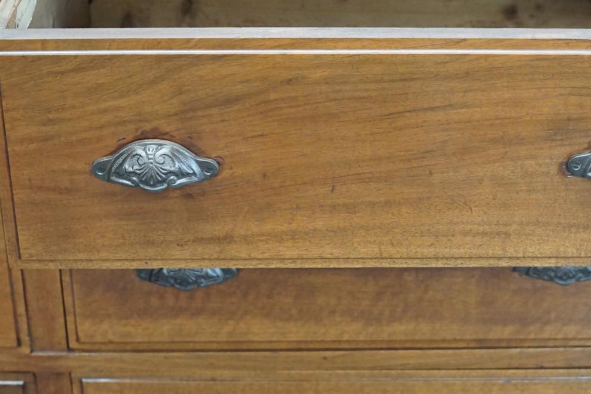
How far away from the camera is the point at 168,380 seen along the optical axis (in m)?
1.03

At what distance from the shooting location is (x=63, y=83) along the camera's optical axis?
2.33 ft

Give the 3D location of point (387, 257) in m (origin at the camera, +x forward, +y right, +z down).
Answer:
(0.77, 0.07, 0.04)

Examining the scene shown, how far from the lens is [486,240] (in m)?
0.76

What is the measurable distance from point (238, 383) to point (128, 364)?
10 centimetres

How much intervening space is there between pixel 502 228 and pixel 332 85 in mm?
162

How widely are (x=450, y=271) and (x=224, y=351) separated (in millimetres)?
224

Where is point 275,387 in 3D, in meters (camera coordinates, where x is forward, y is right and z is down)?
(1.03, -0.02, 0.18)

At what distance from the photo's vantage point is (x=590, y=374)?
3.31 feet

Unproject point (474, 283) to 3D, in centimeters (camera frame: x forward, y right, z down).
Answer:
(97, 16, 8)

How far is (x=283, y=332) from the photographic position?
39.2 inches

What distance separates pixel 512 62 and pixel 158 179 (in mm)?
251

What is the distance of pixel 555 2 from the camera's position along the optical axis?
110cm

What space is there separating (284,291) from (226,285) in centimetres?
5

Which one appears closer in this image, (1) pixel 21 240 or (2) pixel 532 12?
(1) pixel 21 240

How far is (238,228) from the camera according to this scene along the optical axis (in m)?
0.77

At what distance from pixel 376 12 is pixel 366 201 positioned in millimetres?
394

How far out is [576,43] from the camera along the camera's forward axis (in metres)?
0.68

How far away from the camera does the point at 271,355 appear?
39.7 inches

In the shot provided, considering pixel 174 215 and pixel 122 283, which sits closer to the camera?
pixel 174 215

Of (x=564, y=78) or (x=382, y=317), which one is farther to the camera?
(x=382, y=317)
